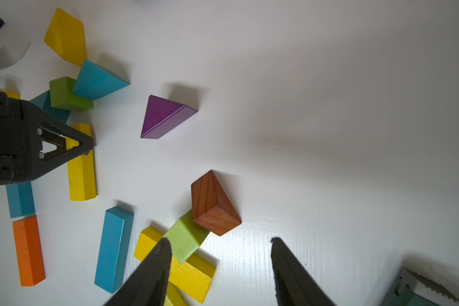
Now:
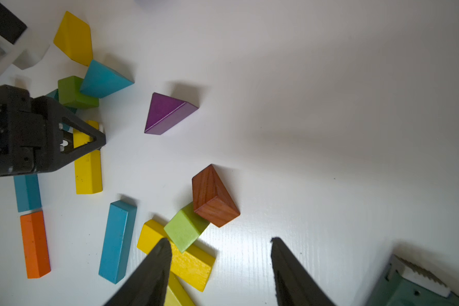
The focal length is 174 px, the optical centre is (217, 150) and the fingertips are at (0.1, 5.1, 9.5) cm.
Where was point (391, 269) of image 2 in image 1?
[402, 283]
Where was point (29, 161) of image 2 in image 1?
[8, 170]
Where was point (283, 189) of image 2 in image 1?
[286, 197]
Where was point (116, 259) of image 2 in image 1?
[113, 268]
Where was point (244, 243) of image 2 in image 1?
[246, 253]
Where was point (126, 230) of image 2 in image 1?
[123, 238]
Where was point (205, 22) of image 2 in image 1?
[204, 20]
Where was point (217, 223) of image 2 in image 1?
[217, 232]
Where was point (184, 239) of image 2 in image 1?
[183, 250]
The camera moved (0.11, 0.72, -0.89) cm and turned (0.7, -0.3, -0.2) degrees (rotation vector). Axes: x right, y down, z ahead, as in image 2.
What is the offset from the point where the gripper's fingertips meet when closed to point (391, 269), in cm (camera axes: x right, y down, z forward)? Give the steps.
Same point in image 1: (402, 283)
Lens distortion: small
Corrected for the turn = (402, 283) rotated by (-0.7, 0.3, 0.2) degrees = (405, 288)
Disparity in y = 288 − 269 = 19 px
Pixels from centre = 288 − 150 = 138 px
Depth = (focal length × move down − pixels from centre × move ahead) ÷ disparity = (174 × 0.72 − 138 × (-0.89)) ÷ 19 = (125.28 − (-122.82)) ÷ 19 = 248.1 ÷ 19 = 13.1 cm
Right of the camera ≈ 13.1 cm
Down from the camera ≈ 8.4 cm
From the fingertips = (right, down, depth) − fingertips = (13.1, 8.4, 13.1) − (0.1, 5.1, 9.5) = (13.0, 3.3, 3.6) cm
Between the fingers? no
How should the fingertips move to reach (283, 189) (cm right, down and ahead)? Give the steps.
Same point in image 1: (286, 197)
Lens distortion: small, but non-square pixels can throw off triangulation
Depth by eye ≈ 17.0 cm
Right of the camera ≈ 6.4 cm
Down from the camera ≈ 3.5 cm
From the fingertips = (right, down, depth) − fingertips = (6.4, 3.5, 17.0) − (0.1, 5.1, 9.5) = (6.3, -1.6, 7.5) cm
Between the fingers? no
